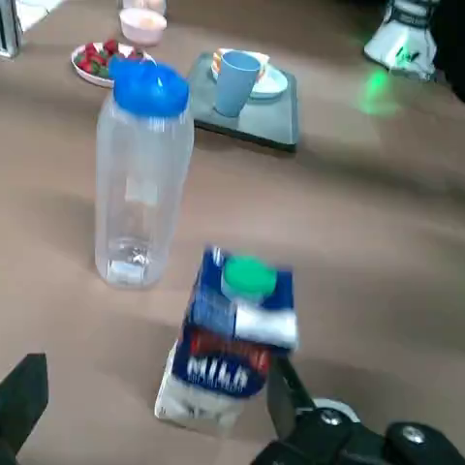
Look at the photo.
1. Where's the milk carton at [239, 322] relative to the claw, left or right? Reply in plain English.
Relative to my fingers, the milk carton at [239, 322] is on my right.
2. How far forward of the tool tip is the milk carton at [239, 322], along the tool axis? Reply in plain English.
The fingertips would draw level with the milk carton at [239, 322] after a forward move of 83 mm.
